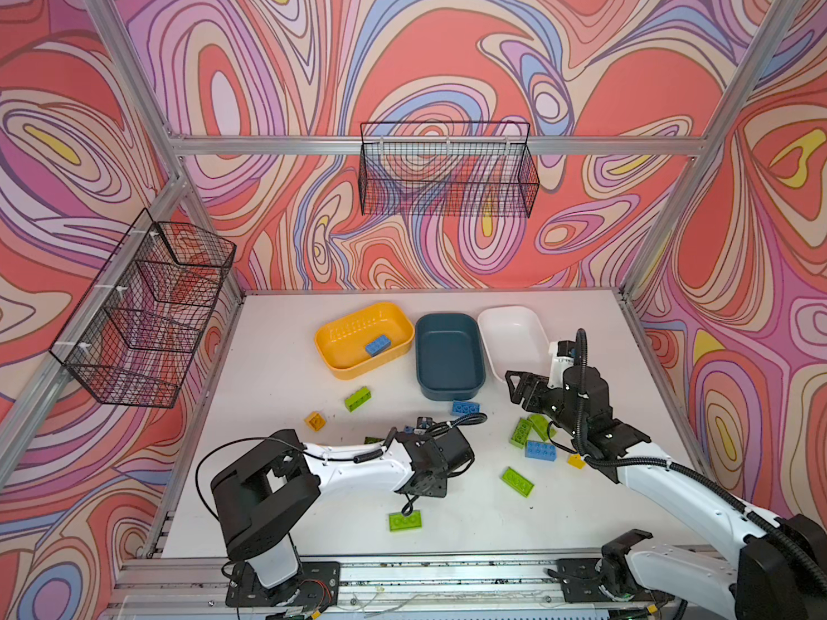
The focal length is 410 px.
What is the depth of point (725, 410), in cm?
88.7
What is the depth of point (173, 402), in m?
0.69
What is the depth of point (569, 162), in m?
0.99
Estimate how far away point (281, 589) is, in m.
0.63
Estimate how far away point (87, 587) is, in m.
0.69
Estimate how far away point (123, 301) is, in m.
0.74
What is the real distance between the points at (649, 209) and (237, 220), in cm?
109.7
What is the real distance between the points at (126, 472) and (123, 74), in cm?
77.1
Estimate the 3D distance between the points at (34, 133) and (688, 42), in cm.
116.0
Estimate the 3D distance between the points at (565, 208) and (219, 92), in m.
0.86
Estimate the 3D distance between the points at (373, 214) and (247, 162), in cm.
32.5
